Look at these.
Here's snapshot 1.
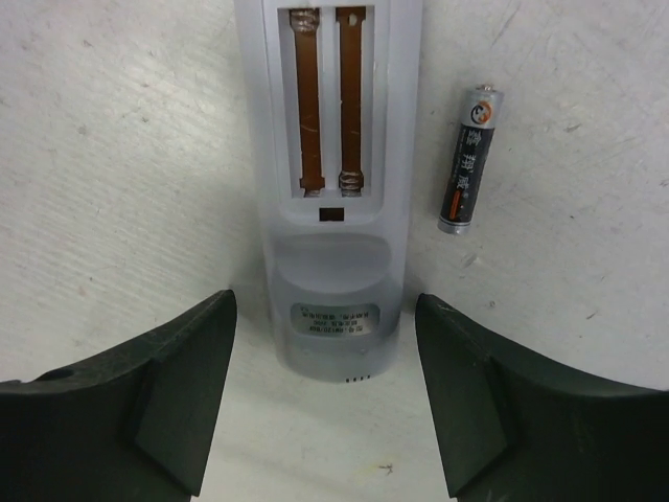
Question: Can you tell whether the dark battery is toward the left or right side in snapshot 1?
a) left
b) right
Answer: b

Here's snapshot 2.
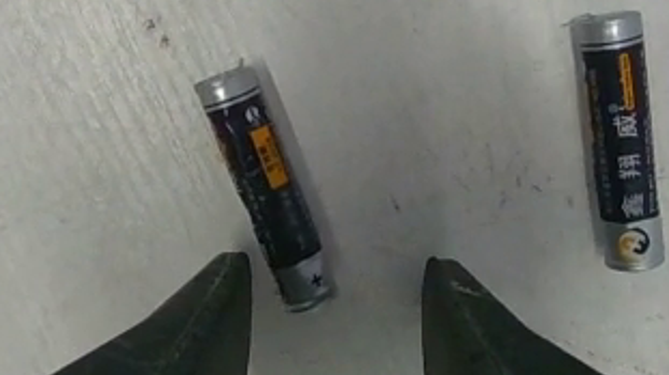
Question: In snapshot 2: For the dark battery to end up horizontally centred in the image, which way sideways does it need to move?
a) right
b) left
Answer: a

